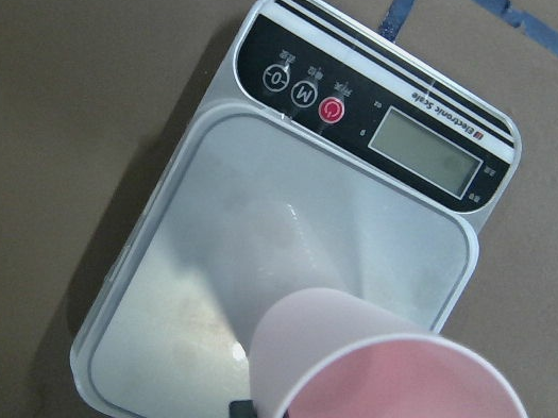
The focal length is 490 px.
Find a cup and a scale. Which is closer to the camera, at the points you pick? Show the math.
Cup: pixel (333, 356), depth ≈ 15.2 cm
Scale: pixel (333, 165), depth ≈ 21.2 cm
Comparison: 15.2 < 21.2
Closer: cup
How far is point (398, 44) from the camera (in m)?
0.24
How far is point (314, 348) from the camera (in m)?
0.16
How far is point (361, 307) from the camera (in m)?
0.20
